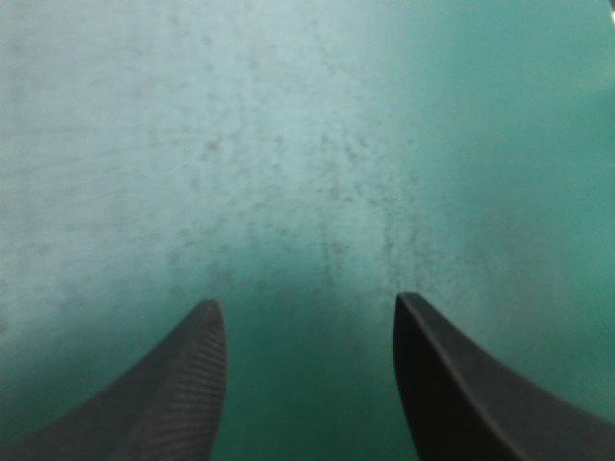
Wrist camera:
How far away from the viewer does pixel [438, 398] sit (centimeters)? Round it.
Roughly 9 centimeters from the viewpoint.
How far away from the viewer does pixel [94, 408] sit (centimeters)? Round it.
Roughly 7 centimeters from the viewpoint.
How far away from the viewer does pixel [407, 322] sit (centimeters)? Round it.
Roughly 10 centimeters from the viewpoint.
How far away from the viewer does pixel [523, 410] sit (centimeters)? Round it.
Roughly 7 centimeters from the viewpoint.
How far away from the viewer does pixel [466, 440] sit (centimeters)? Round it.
Roughly 7 centimeters from the viewpoint.
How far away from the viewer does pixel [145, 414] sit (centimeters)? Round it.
Roughly 7 centimeters from the viewpoint.
